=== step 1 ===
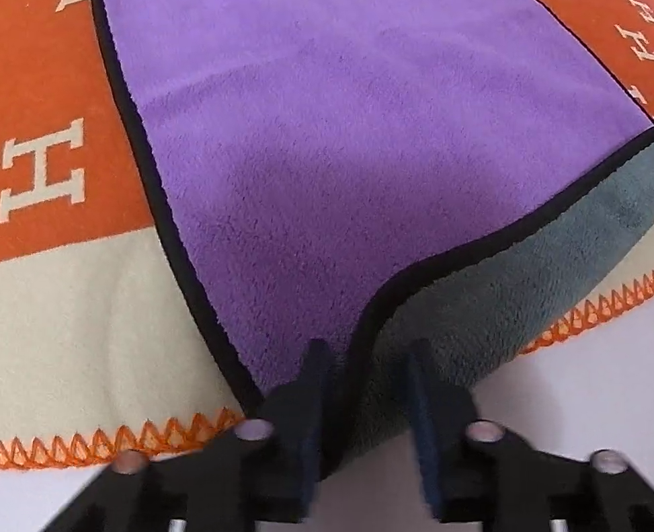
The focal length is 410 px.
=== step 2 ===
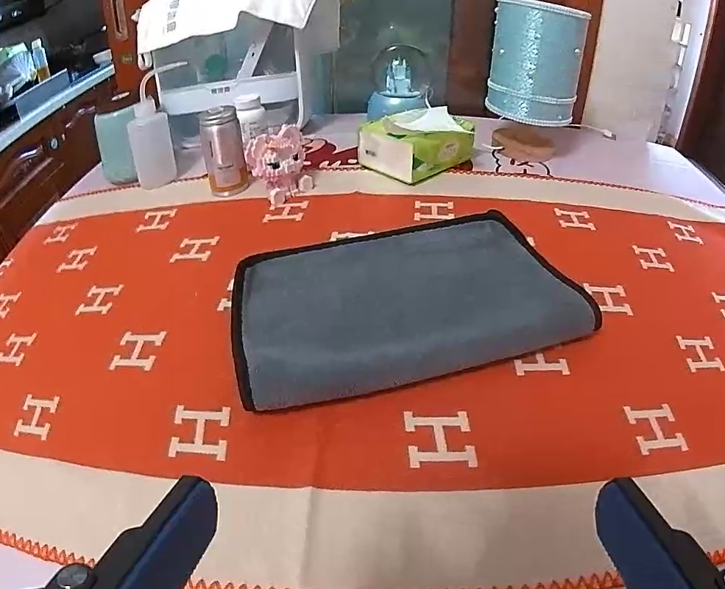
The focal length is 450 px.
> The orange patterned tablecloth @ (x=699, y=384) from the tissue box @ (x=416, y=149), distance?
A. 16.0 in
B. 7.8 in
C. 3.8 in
A
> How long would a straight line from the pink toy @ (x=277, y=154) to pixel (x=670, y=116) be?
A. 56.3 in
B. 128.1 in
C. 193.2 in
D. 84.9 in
B
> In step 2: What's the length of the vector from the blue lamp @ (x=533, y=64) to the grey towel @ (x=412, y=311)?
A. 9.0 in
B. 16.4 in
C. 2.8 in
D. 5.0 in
B
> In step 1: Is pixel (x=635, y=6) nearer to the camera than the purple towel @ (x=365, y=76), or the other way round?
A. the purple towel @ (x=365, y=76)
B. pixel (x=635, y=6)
A
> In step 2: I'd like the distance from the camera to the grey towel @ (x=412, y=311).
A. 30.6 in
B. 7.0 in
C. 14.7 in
C
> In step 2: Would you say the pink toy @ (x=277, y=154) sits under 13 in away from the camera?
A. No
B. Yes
A
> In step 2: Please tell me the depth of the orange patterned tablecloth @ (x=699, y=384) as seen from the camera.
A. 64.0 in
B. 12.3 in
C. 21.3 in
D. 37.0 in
B
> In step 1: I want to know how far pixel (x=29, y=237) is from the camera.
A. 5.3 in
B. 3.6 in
A
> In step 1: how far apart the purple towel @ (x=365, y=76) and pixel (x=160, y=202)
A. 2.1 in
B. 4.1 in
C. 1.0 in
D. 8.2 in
B
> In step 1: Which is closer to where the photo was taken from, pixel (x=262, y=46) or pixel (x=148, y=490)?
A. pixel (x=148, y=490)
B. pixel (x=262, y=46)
A
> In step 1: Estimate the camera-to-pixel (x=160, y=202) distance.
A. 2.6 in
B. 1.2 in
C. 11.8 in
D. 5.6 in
D
